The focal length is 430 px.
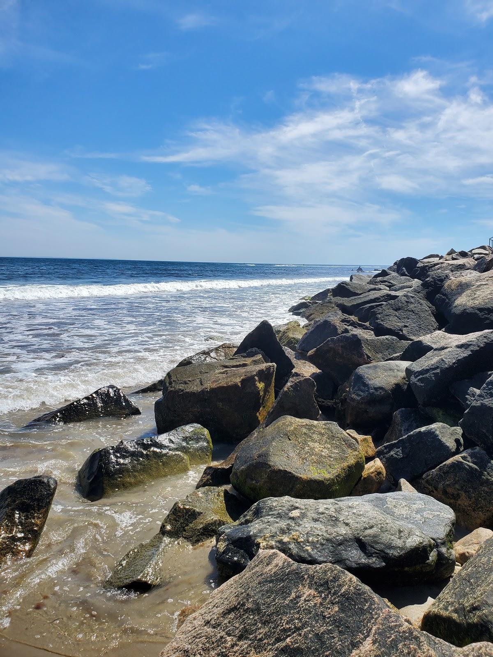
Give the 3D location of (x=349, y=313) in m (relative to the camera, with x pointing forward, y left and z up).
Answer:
(10.42, -2.49, 0.36)

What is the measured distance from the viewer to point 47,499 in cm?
308

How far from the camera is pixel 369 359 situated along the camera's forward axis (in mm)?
5707

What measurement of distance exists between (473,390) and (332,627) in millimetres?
2818

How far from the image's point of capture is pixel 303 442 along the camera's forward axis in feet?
10.5

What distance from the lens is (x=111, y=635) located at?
2.24 metres

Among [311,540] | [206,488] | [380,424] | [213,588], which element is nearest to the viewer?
[311,540]

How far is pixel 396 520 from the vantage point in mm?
2281

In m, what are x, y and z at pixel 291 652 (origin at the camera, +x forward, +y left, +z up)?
(1.34, -0.14, -1.01)

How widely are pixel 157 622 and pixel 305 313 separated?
11388 millimetres

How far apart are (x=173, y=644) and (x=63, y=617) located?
1.14 meters

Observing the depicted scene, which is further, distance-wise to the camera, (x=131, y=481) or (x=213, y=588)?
(x=131, y=481)

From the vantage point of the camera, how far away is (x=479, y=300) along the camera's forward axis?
5.47 meters

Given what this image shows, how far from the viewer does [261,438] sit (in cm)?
342

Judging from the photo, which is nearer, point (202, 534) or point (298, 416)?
point (202, 534)

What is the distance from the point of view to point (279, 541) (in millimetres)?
2162

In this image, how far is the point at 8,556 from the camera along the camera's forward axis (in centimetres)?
281

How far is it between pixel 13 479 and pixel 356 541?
3.20 metres

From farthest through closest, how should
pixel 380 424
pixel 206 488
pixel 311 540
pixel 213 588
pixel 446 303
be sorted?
pixel 446 303
pixel 380 424
pixel 206 488
pixel 213 588
pixel 311 540

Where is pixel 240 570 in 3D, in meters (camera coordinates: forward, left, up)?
(2.30, 0.03, -1.30)

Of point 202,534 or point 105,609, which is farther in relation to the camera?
point 202,534

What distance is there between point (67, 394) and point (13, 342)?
3867 millimetres

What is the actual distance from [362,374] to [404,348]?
1.88 metres
